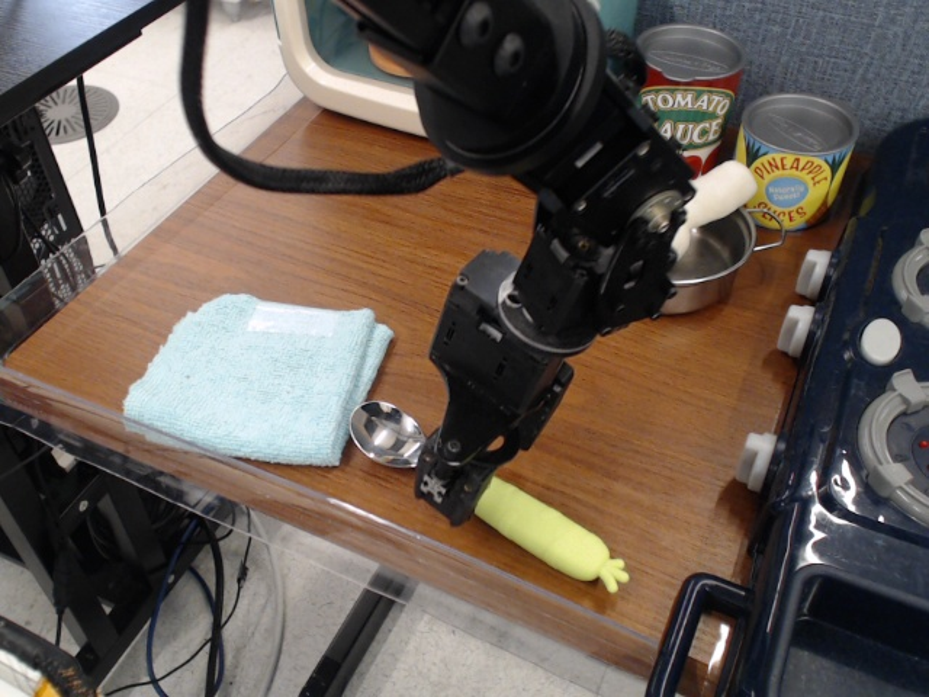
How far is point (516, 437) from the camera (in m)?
0.417
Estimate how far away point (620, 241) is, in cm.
26.8
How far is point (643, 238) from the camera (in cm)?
27.0
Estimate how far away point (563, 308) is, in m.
0.300
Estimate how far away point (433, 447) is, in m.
0.343
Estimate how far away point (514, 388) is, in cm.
33.7
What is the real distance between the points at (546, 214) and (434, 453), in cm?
10.3
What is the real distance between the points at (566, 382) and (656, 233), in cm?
12.5
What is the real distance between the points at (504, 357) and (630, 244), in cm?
8.0
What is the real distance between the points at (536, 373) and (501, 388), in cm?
2.0
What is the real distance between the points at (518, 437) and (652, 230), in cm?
16.8
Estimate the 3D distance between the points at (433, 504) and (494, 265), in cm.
11.3
